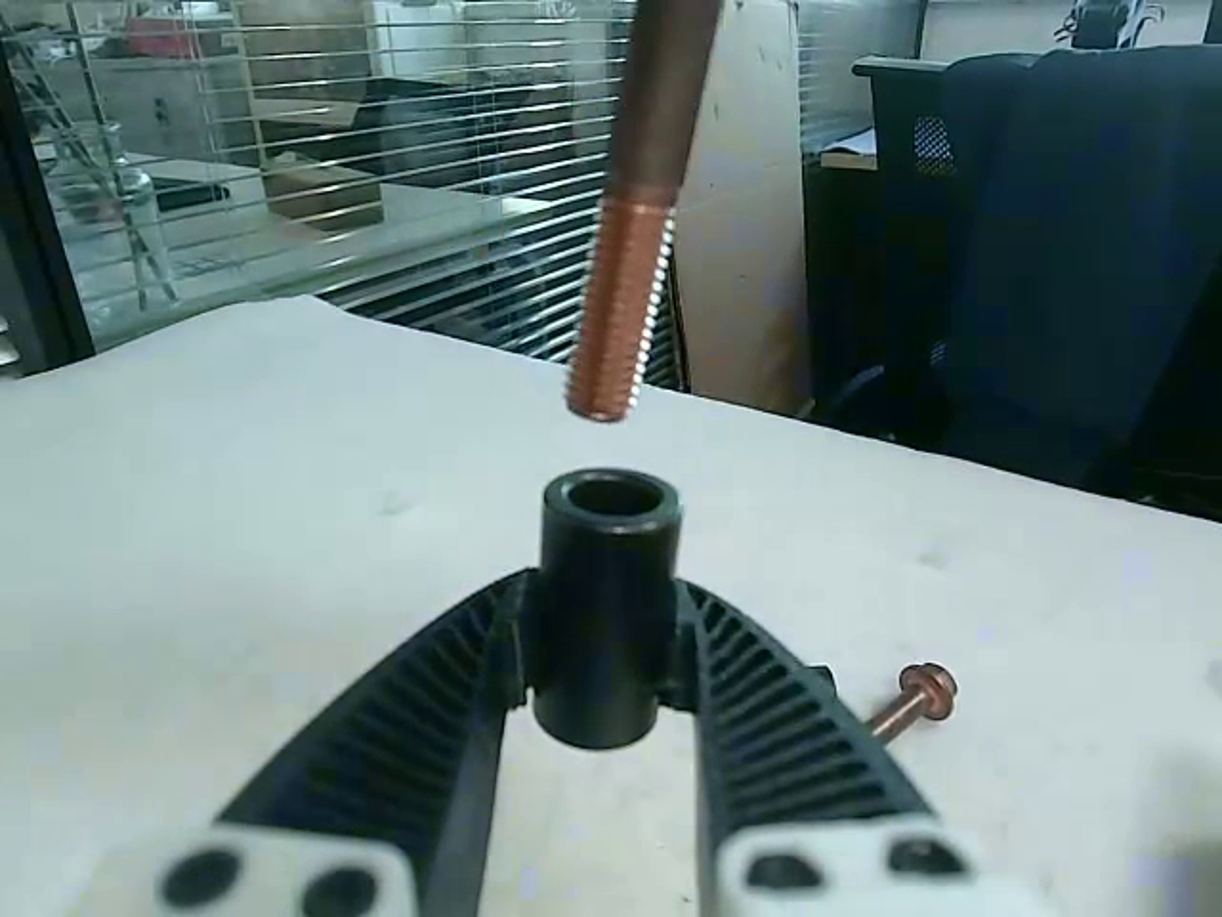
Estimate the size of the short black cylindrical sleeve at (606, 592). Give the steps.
Physical size: about 4.2 cm
Endpoints: (599, 748), (613, 470)
Size in the image = sqrt((613 - 599)^2 + (748 - 470)^2) = 278 px
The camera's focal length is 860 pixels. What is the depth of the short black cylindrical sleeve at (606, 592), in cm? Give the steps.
Depth = focal length * physical size / size in the image = 860 * 4.2 / 278 = 13.0 cm
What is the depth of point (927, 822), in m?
0.080
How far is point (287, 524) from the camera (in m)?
0.448
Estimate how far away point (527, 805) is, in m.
0.283
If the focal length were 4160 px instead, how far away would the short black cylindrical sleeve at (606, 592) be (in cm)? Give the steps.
Depth = focal length * physical size / size in the image = 4160 * 4.2 / 278 = 62.8 cm
